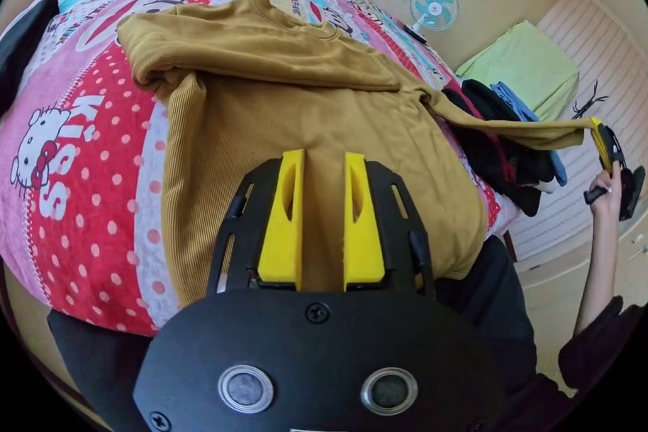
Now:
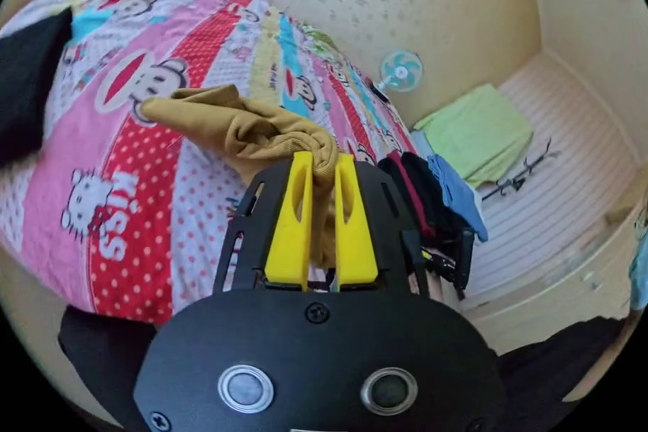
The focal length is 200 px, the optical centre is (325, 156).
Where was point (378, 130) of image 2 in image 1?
[425, 66]
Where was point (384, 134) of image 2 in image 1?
[432, 71]
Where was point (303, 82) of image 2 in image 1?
[331, 13]
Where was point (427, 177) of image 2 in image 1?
[499, 105]
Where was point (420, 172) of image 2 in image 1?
[489, 101]
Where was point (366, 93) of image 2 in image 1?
[402, 34]
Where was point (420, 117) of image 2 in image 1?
[463, 60]
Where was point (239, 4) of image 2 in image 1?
out of view
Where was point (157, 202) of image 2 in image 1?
[120, 130]
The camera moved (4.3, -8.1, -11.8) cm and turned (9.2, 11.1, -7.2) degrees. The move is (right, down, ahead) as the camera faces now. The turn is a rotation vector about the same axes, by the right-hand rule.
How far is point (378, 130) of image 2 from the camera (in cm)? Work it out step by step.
Match in image 1: (425, 66)
Lens distortion: too large to triangulate
Depth ≈ 101.7 cm
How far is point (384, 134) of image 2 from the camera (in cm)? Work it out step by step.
Match in image 1: (432, 71)
Lens distortion: too large to triangulate
Depth ≈ 104.3 cm
